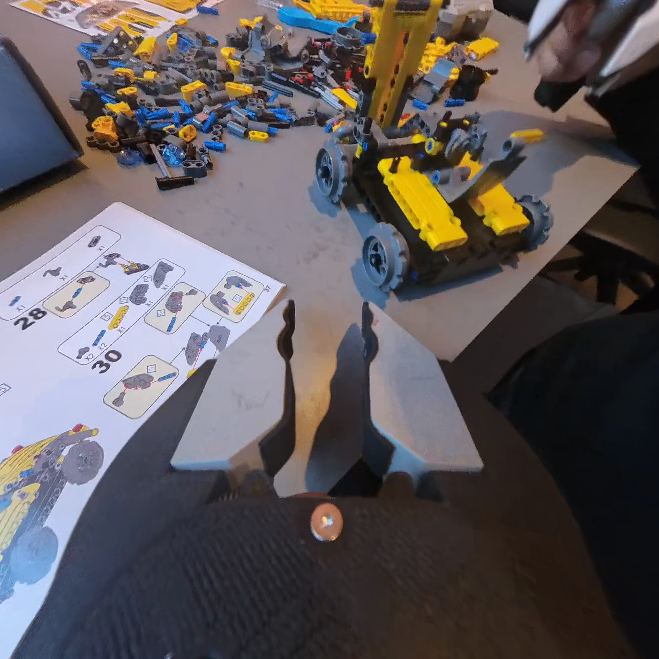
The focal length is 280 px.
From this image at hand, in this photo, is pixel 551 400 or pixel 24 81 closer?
pixel 24 81

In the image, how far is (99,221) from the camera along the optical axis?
0.565 feet

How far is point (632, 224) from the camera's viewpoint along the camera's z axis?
0.305 metres

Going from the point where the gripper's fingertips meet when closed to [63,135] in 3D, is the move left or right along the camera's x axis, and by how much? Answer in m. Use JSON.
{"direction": "left", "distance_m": 0.164}

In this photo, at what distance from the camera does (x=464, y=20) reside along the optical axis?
35.0cm

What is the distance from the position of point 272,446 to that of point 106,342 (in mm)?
123

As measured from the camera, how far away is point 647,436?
15.2 centimetres

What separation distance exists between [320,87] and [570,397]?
34.7cm

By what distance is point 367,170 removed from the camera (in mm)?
196

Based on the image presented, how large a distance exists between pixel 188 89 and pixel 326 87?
0.126 m

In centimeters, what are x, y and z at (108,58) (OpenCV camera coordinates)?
(-19.3, -23.7, 24.2)

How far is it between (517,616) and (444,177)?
0.188 m

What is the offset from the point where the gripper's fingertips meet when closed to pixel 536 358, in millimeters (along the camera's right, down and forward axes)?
(191, 42, 102)

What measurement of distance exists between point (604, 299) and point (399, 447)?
49.61 inches

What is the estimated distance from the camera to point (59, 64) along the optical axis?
0.779 ft

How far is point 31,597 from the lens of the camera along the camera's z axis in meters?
0.092

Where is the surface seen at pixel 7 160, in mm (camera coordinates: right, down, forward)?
(-183, -96, 157)

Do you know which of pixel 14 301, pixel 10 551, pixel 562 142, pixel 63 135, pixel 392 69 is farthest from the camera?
pixel 562 142

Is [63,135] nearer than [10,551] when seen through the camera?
No

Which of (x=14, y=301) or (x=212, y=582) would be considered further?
(x=14, y=301)

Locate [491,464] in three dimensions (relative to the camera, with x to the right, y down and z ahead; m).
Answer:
(0.037, 0.031, 0.063)

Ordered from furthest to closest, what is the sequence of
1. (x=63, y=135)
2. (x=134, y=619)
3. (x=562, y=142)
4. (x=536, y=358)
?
(x=562, y=142)
(x=536, y=358)
(x=63, y=135)
(x=134, y=619)

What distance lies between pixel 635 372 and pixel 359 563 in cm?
23.2

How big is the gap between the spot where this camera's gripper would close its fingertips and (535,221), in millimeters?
148

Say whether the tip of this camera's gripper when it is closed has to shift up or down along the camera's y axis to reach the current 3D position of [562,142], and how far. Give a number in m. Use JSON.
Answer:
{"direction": "up", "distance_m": 0.185}

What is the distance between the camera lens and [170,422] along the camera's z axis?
7.2 cm

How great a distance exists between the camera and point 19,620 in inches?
3.53
